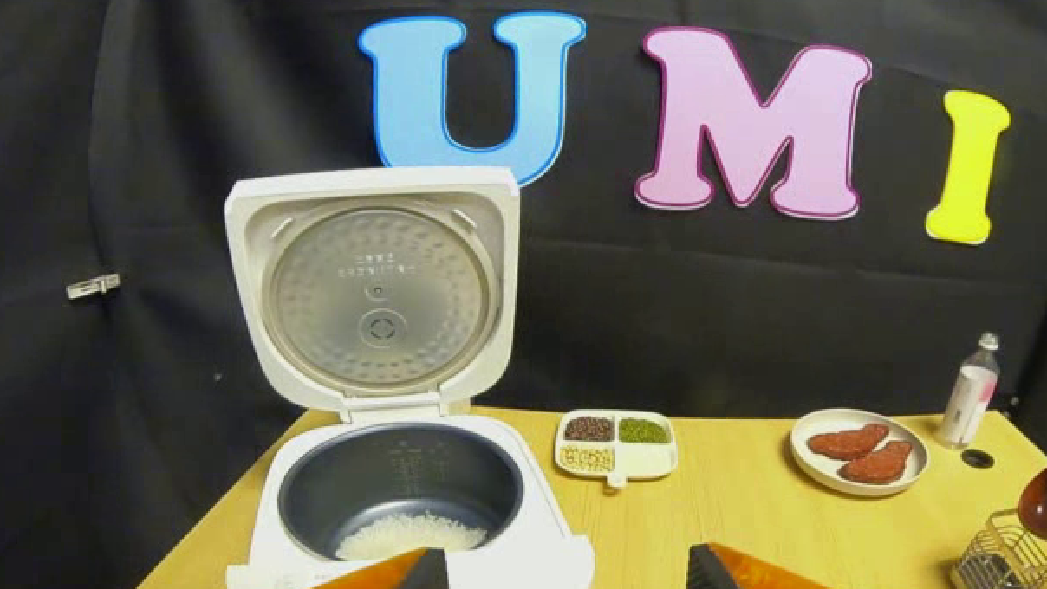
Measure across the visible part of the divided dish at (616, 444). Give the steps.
Physical size ≈ 16.3 cm
Edge pixels: (554, 447), (678, 452)
Size in pixels = √((678 − 554)² + (452 − 447)²) = 124 px
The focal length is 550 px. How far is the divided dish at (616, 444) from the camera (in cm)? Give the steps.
Depth = focal length × physical size / size in pixels = 550 × 16.3 / 124 = 72.3 cm
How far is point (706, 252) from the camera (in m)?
0.785
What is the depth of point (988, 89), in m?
0.670
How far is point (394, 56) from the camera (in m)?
0.710
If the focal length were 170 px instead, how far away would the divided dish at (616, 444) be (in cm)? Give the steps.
Depth = focal length × physical size / size in pixels = 170 × 16.3 / 124 = 22.3 cm
